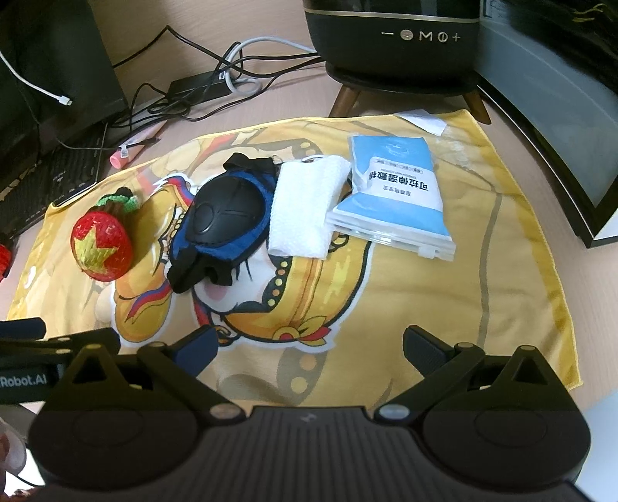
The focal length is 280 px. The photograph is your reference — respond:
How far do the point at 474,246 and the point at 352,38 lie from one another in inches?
8.77

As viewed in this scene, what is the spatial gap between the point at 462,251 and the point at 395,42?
198 mm

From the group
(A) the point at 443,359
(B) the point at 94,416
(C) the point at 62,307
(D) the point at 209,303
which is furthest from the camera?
(C) the point at 62,307

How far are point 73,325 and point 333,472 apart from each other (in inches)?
12.93

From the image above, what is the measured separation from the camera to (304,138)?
31.6 cm

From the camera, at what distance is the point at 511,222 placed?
0.213 m

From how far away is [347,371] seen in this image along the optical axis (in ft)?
0.588

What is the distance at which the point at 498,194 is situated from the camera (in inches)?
9.06

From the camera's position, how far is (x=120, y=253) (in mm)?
237

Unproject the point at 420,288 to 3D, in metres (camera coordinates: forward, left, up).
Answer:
(0.200, -0.083, -0.022)

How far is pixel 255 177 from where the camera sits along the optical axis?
262mm

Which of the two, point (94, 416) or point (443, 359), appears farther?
point (443, 359)

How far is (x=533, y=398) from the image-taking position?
0.048 metres

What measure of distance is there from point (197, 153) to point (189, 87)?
18.5 cm

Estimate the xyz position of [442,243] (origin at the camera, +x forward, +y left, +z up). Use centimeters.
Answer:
(19.0, -9.7, 1.1)

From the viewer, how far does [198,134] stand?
1.231ft

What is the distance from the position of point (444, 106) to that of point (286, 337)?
1.102ft

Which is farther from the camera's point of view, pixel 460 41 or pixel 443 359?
pixel 460 41

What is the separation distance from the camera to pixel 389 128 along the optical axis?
0.986 ft

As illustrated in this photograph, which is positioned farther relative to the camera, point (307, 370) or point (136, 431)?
point (307, 370)

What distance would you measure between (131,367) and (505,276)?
0.243 metres

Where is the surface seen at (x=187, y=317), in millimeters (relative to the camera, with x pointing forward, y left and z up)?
(219, 99, -49)

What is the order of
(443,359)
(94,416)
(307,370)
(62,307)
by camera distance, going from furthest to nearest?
(62,307) > (307,370) > (443,359) > (94,416)
